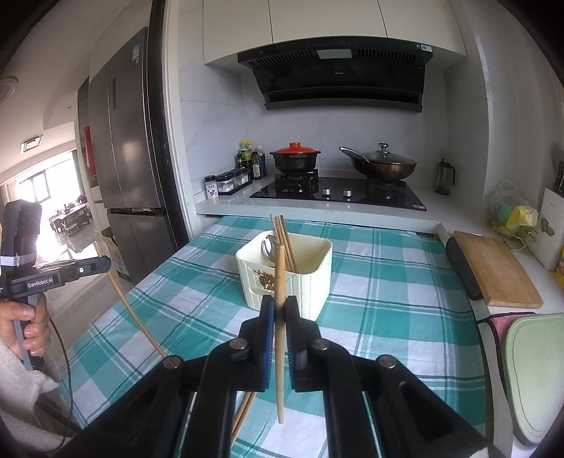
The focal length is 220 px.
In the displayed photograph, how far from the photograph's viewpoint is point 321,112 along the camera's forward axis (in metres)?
1.07

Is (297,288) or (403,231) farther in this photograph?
(403,231)

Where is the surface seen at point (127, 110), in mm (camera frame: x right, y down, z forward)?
(-792, -700, 764)

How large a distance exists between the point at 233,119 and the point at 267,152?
31.0 centimetres

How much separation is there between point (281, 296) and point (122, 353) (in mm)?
430

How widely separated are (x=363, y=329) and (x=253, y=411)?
0.798 ft

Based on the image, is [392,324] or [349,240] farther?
[349,240]

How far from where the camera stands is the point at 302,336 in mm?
83

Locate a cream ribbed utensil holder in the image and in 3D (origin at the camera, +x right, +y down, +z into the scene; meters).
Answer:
(293, 278), at (0.024, 0.056, 0.343)

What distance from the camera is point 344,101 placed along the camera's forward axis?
0.92 metres

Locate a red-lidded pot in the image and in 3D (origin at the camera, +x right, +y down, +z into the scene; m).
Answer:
(296,157), at (0.084, -0.392, 0.931)

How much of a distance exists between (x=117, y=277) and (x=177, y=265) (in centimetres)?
187.0

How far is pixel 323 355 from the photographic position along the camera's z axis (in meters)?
0.07

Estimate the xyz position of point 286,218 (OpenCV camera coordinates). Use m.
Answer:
(0.032, -0.096, 0.821)

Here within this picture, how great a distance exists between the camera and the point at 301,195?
2.992 feet

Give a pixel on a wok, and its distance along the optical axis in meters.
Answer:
(382, 164), 0.751 meters

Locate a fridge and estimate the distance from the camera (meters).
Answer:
[130,148], 0.877 meters

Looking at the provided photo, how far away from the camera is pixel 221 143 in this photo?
1.06m

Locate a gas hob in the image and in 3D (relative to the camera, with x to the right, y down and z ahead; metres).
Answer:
[338,192], at (0.269, -0.225, 0.915)

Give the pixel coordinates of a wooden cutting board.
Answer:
(494, 268)

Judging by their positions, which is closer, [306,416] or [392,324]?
[306,416]

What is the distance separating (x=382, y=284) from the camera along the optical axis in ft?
1.53

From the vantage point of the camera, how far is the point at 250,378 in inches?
2.57
